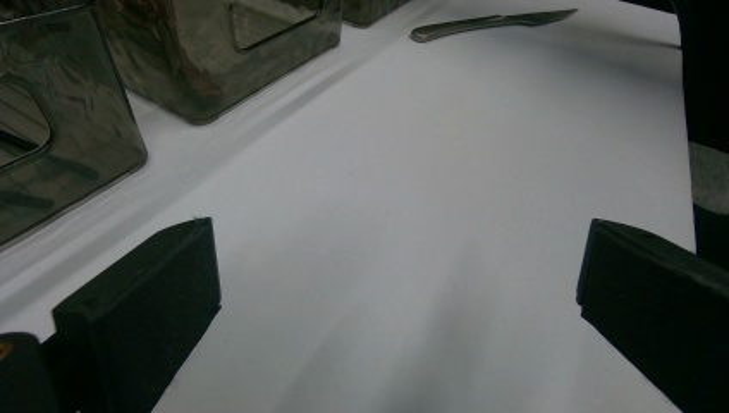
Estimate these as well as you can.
Comparing how far pixel (368, 169) and the knife at (465, 24) are from the camera, the farther is the knife at (465, 24).
Comparing how far pixel (76, 257) and pixel (671, 133) are from the camera, the farther is pixel (671, 133).
Comparing how far pixel (494, 257) and pixel (171, 331) are from the camera, the farther is pixel (494, 257).
Comparing how far pixel (308, 73) and pixel (152, 215) are from the camera, the farther is pixel (308, 73).
Pixel (308, 73) and the knife at (465, 24) sit about 17.2 centimetres from each other.
